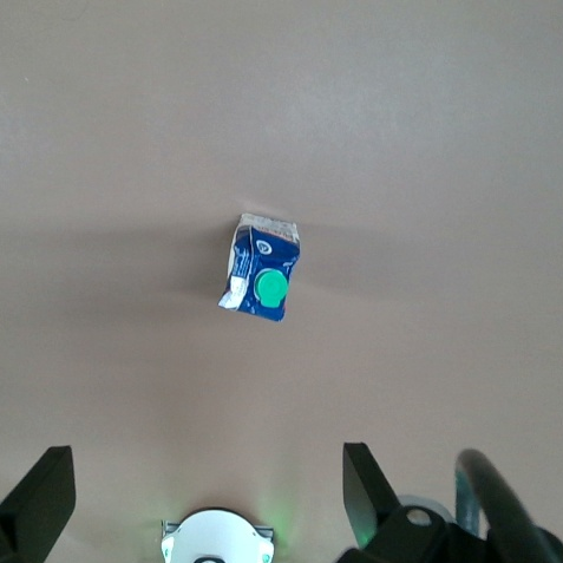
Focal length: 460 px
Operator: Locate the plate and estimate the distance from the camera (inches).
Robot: Plate not found
Operator: Can you see the milk? Return a boolean.
Robot: True
